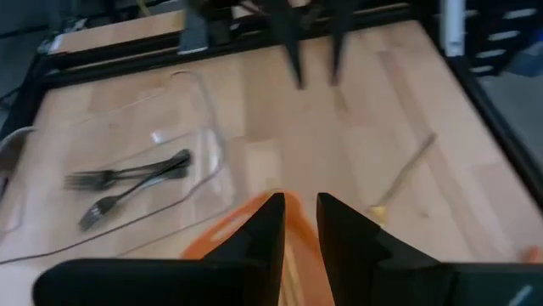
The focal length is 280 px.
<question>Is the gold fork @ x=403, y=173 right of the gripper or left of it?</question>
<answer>right</answer>
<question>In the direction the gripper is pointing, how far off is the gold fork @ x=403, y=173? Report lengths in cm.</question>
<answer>22.5</answer>
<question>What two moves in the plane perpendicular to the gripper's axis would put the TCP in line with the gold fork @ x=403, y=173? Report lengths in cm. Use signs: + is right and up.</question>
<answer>(15.4, -8.5)</answer>
